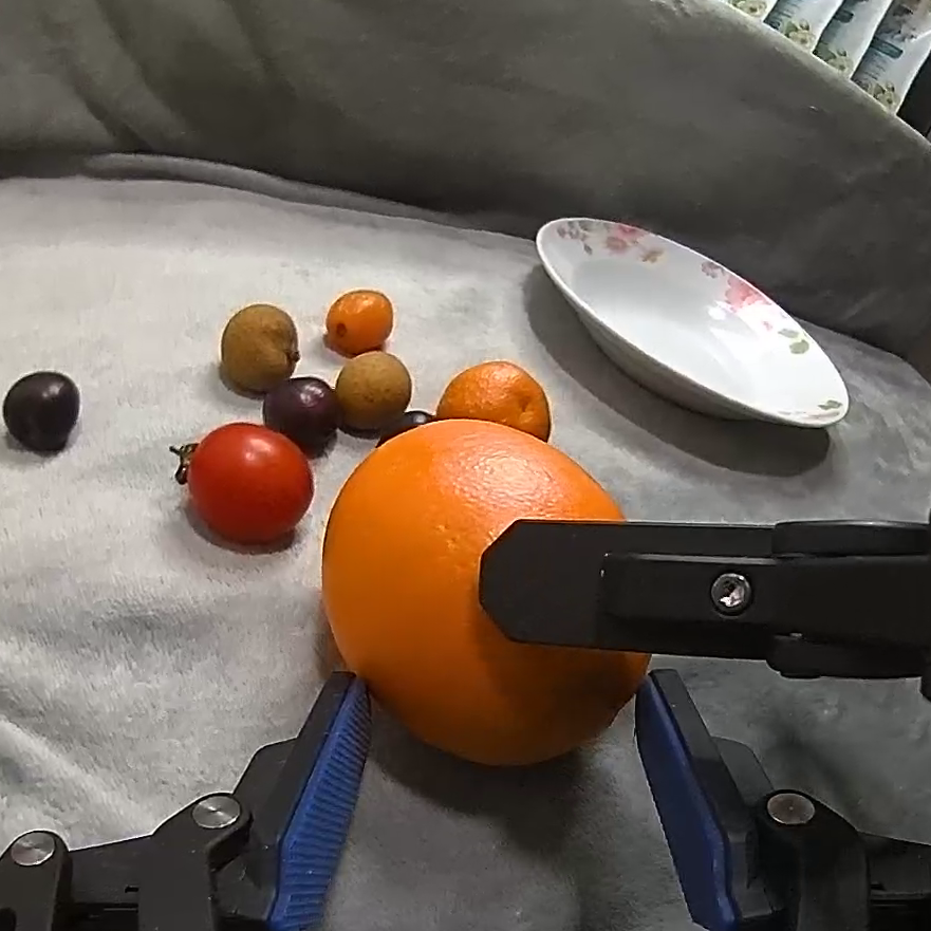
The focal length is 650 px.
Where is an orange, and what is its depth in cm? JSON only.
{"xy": [413, 518], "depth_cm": 11.2}
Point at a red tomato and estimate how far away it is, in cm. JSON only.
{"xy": [249, 476], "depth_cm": 14.9}
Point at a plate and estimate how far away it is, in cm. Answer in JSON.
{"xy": [666, 313], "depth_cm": 34.6}
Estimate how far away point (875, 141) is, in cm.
35.5
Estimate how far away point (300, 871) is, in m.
0.073
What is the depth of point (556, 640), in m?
0.094
